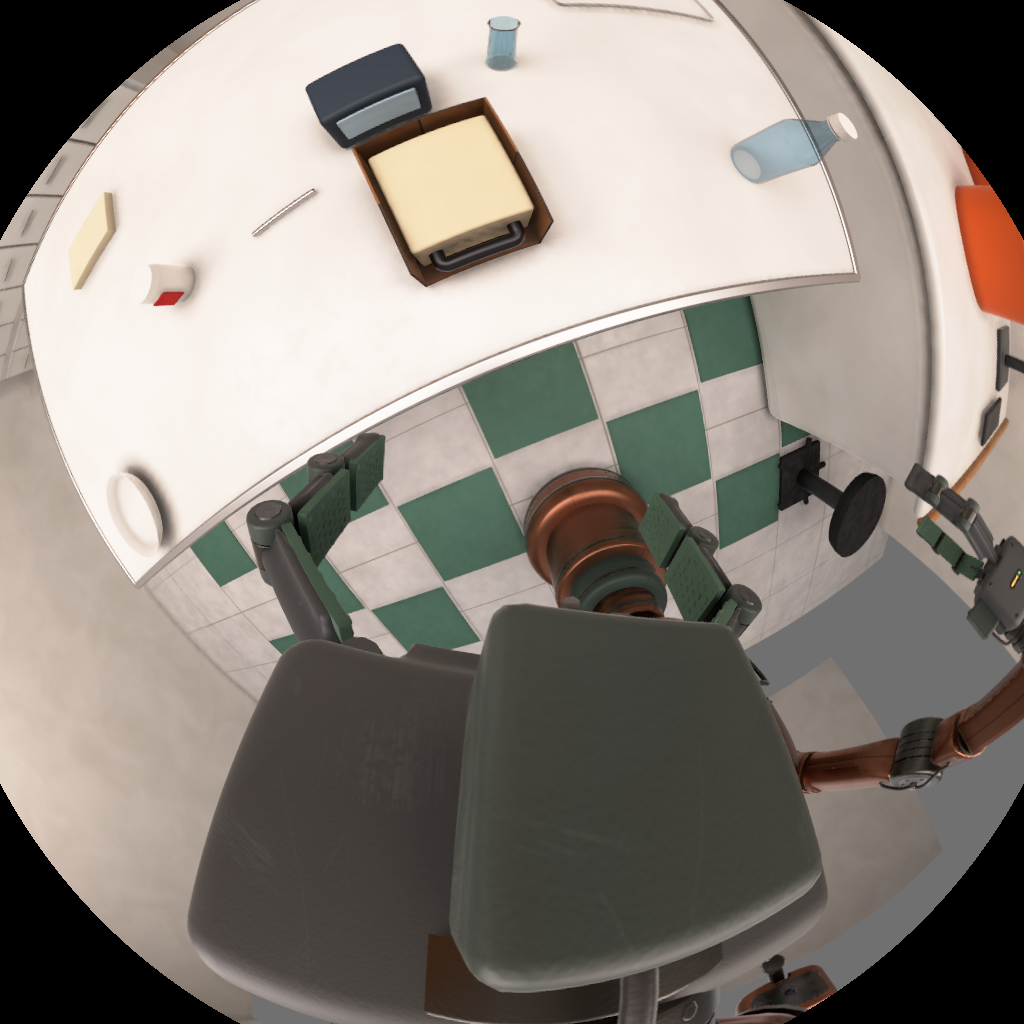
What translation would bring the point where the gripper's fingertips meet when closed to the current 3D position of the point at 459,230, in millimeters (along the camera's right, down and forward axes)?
(-53, -244, 74)

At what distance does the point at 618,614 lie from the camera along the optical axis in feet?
0.128

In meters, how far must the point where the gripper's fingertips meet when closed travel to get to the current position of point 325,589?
0.114

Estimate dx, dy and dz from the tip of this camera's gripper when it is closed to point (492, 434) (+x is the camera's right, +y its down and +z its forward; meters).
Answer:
(-0.077, -0.273, 1.098)

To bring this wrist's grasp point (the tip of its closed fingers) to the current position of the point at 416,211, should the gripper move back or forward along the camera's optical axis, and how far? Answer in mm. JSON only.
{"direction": "forward", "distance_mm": 59}

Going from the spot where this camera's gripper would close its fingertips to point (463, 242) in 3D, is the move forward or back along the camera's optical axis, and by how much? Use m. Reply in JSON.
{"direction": "forward", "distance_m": 0.105}

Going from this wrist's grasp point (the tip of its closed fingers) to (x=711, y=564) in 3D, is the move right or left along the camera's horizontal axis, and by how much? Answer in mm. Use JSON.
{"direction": "right", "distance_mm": 75}

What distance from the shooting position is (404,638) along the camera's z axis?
68.96 inches

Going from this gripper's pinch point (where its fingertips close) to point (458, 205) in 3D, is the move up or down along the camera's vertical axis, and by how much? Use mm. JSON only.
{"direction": "up", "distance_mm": 268}

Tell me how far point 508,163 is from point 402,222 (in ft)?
0.384

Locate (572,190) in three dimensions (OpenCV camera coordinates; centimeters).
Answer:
(7.0, -37.1, 27.8)

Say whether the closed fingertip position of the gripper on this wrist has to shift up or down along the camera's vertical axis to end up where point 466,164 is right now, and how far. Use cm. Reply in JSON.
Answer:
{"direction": "up", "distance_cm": 31.2}

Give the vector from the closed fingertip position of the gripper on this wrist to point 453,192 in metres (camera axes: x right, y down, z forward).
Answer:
(-0.059, -0.282, 0.053)

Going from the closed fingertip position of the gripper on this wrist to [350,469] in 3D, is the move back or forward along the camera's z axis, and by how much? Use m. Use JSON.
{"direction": "back", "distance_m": 0.041}

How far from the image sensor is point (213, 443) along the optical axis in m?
0.382

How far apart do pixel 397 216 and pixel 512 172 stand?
116mm

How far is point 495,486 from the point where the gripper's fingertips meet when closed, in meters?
1.204

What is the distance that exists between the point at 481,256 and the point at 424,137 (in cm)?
15.2

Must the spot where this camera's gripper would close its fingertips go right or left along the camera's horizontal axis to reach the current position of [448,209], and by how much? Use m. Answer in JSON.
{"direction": "left", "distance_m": 0.063}

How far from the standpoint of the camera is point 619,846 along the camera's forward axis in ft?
0.048
